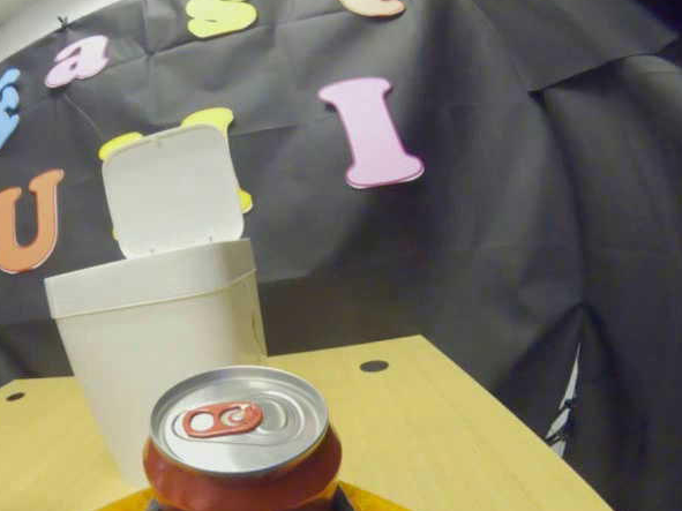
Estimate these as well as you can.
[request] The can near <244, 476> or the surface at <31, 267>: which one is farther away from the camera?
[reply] surface at <31, 267>
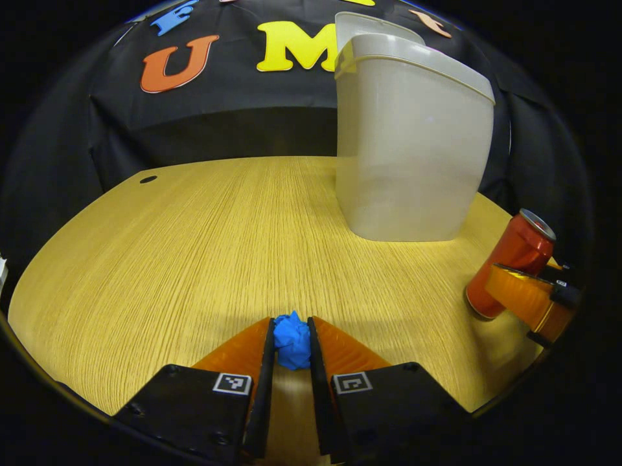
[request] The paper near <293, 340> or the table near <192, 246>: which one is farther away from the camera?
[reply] table
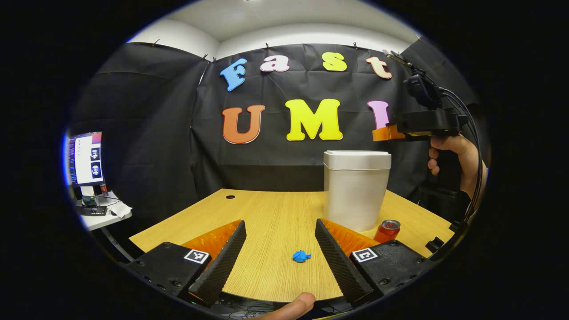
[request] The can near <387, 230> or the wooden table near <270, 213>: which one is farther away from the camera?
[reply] wooden table
